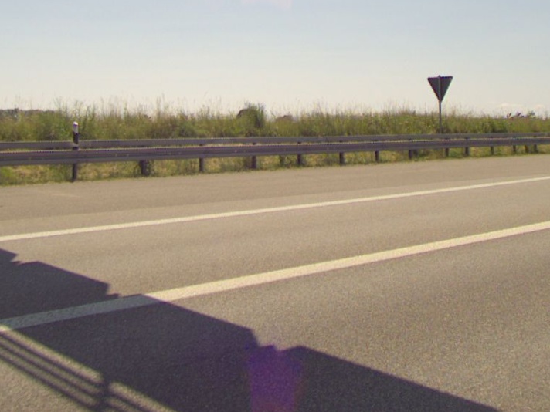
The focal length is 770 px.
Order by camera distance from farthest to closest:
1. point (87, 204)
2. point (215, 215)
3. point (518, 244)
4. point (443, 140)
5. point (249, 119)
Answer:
point (443, 140) > point (249, 119) > point (87, 204) > point (215, 215) > point (518, 244)

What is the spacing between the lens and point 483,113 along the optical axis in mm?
37997

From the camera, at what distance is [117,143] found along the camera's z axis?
18712 millimetres

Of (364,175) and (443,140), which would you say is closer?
(364,175)

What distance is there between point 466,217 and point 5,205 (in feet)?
23.9

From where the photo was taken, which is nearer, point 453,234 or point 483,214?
point 453,234

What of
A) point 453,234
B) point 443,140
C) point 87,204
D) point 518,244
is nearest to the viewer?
point 518,244

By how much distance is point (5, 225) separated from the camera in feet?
33.4

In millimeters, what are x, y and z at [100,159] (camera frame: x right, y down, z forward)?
(-4175, -1062, 18099)

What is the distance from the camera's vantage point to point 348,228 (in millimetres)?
10435

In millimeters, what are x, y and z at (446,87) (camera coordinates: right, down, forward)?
(7092, -4772, 32277)

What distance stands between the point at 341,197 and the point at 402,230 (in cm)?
405

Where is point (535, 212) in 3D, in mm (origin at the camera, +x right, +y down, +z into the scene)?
(4018, 70, 12355)

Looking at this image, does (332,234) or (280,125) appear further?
(280,125)

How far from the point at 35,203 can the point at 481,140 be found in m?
22.0

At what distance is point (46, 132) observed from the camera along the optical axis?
20.7 meters

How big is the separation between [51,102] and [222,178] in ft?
26.2

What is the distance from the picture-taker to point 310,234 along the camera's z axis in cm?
986

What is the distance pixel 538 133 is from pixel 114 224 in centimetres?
3423

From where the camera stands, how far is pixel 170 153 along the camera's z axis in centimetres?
1962

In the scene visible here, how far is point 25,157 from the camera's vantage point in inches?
660

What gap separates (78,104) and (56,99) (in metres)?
0.67

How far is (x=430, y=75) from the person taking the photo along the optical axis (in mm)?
32637
